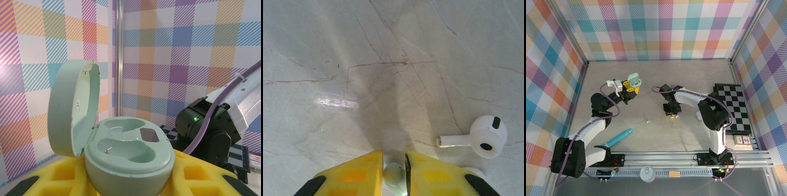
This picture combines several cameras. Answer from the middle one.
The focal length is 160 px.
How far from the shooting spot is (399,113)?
0.279ft

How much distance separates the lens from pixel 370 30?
0.068 meters

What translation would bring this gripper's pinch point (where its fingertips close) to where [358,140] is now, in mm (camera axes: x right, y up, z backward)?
(-22, 10, -3)

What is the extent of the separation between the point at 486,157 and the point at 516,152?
0.036m

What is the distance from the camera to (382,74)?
0.076m

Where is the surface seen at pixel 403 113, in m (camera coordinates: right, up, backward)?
(0.006, -0.008, -0.085)

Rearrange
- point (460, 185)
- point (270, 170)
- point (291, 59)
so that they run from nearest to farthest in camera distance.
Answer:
point (460, 185) → point (291, 59) → point (270, 170)

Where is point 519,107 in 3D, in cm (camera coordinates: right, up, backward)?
(6.3, -0.4, -7.8)

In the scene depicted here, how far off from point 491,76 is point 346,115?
75mm

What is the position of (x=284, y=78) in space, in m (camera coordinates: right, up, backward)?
(-0.055, 0.010, -0.081)

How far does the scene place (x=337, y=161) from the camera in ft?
0.347

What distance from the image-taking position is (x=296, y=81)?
82 mm

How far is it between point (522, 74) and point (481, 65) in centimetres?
1.9

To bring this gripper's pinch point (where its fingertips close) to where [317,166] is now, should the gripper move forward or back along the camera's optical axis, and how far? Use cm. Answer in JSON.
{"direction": "forward", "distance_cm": 1.7}

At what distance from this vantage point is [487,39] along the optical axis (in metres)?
0.066

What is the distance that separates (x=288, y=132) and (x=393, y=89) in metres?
0.071

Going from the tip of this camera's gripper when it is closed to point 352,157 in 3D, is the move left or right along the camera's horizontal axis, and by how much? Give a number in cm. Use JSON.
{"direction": "left", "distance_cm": 2.7}

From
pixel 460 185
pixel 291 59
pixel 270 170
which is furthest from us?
pixel 270 170

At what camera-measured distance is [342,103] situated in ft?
0.279

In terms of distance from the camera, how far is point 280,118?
9.4 centimetres

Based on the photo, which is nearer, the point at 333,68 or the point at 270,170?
the point at 333,68

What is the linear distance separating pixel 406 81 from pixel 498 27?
0.043 meters

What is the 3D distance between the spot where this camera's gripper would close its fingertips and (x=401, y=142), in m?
0.010

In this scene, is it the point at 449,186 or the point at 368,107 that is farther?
the point at 368,107

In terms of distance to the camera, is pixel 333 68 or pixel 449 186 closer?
pixel 449 186

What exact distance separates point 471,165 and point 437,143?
0.093 feet

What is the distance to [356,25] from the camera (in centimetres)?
6.7
